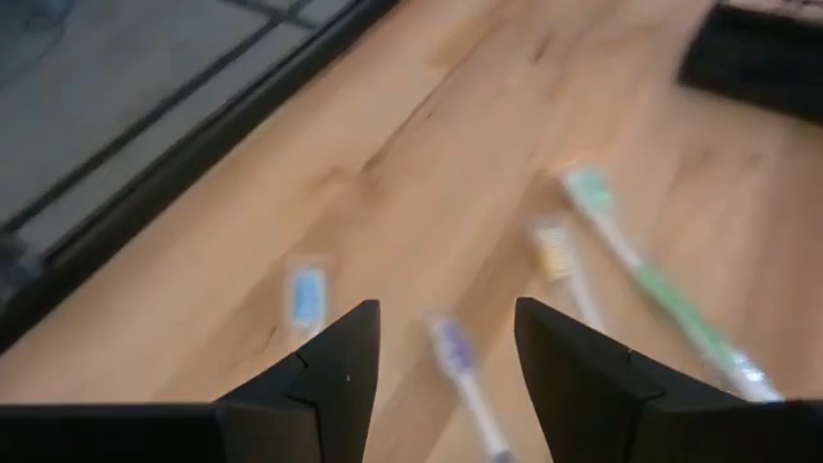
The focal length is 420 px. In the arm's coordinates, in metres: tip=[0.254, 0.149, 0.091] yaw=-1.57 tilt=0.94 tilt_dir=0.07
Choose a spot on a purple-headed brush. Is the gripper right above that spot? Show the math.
Purple-headed brush: pixel (453, 350)
Where the gripper would land: (458, 398)
Gap right in the picture ≈ -0.001 m
Gap up in the picture ≈ 0.021 m
Picture right, in the arm's axes = (cos(yaw), sin(yaw)) = (cos(-1.57), sin(-1.57)) = (0.001, -1.000)
Picture up, in the arm's axes = (-sin(yaw), cos(yaw)) = (1.000, 0.001)
Move = gap right × picture right + gap up × picture up = -0.001 × (0.001, -1.000) + 0.021 × (1.000, 0.001) = (0.021, 0.001) m
Target = tip + move = (0.254, 0.149) + (0.021, 0.001) = (0.275, 0.150) m
Distance to move = √(0.021² + 0.001²) = 0.021 m
Lined up (within 0.02 m)? 0.021 ≥ 0.02, so no
